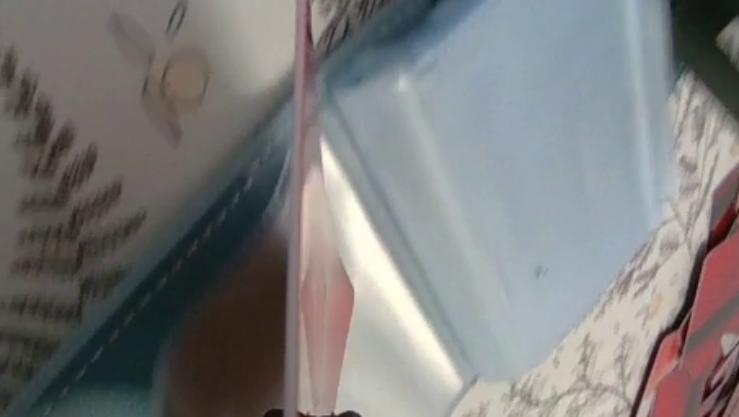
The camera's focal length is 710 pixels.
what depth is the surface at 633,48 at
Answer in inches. 6 in.
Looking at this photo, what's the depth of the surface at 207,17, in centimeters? 9 cm.
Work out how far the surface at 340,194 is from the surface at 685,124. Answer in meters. 0.15 m.
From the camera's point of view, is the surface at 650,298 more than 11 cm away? Yep.
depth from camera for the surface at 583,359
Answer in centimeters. 23 cm.
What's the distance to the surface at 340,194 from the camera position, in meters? 0.12 m.
